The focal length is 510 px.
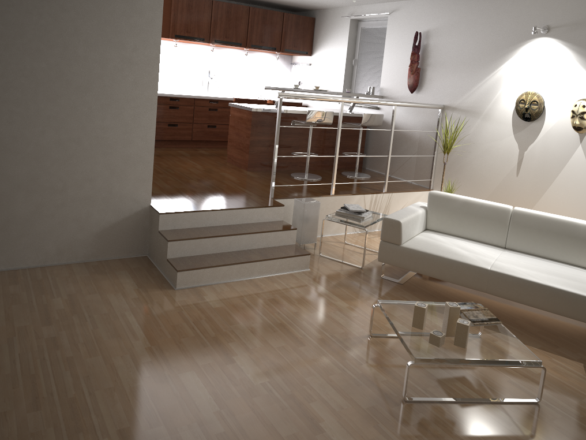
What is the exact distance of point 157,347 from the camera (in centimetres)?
315

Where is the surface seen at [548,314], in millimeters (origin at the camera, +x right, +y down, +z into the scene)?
(2014, 731, 4156)

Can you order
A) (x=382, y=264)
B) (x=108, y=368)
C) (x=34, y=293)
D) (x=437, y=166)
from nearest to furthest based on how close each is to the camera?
(x=108, y=368)
(x=34, y=293)
(x=382, y=264)
(x=437, y=166)

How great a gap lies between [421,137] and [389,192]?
100 cm

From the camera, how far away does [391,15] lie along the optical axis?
6549mm

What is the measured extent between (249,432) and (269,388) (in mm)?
360

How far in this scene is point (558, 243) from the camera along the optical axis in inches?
163

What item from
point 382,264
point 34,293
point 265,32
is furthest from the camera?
point 265,32

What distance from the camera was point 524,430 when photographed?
9.07 feet

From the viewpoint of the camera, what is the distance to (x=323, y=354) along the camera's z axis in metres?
3.26

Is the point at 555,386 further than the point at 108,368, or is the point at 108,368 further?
the point at 555,386

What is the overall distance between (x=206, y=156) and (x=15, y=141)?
344 centimetres

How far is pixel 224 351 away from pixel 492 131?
3.86 metres

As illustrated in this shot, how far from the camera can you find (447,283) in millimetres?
4566

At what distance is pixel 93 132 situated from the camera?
397 cm

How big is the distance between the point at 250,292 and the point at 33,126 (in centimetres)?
206

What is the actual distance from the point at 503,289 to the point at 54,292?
3.24 metres

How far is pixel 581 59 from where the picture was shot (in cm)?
456

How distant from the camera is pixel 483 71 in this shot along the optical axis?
5.46m

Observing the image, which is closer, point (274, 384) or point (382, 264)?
point (274, 384)

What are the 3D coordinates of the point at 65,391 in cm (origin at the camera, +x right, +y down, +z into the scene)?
(-114, 84, 269)

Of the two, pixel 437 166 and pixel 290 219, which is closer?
pixel 290 219

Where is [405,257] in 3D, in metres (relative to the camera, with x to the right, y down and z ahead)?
(0.92, 0.30, 4.23)
